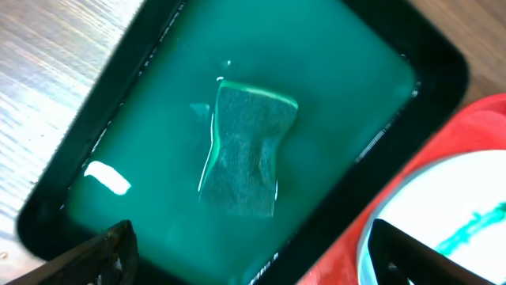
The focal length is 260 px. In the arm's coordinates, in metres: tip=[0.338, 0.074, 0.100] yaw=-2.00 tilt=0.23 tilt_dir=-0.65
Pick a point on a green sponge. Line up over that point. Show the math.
Green sponge: at (247, 149)
Spot straight below the gripper: (246, 163)
Offset right in the image: about 0.000 m
Offset up in the image: about 0.010 m
Image right, in the arm's axes = (cos(yaw), sin(yaw)) = (cos(-2.00), sin(-2.00)) = (-0.416, -0.909)
Image up, in the arm's axes = (-sin(yaw), cos(yaw)) = (0.909, -0.416)
Move = offset right * image right + offset up * image up = 0.000 * (-0.416, -0.909) + 0.010 * (0.909, -0.416) = (0.009, -0.004) m
Target = tip + move = (0.338, 0.074) + (0.009, -0.004) = (0.347, 0.070) m
Length of the move = sqrt(0.009^2 + (-0.004)^2) = 0.010 m
Lined up before the move (within 0.02 m)? 0.010 < 0.02, so yes
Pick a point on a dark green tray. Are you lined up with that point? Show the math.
Dark green tray: at (158, 103)
Spot straight below the gripper: (246, 163)
Offset right in the image: about -0.065 m
Offset up in the image: about 0.038 m
Image right, in the arm's axes = (cos(yaw), sin(yaw)) = (cos(-2.00), sin(-2.00)) = (-0.416, -0.909)
Image up, in the arm's axes = (-sin(yaw), cos(yaw)) = (0.909, -0.416)
Move = offset right * image right + offset up * image up = -0.065 * (-0.416, -0.909) + 0.038 * (0.909, -0.416) = (0.062, 0.043) m
Target = tip + move = (0.338, 0.074) + (0.062, 0.043) = (0.400, 0.117) m
Length of the move = sqrt(0.062^2 + 0.043^2) = 0.075 m
Lined up (within 0.02 m)? 0.075 >= 0.02, so no
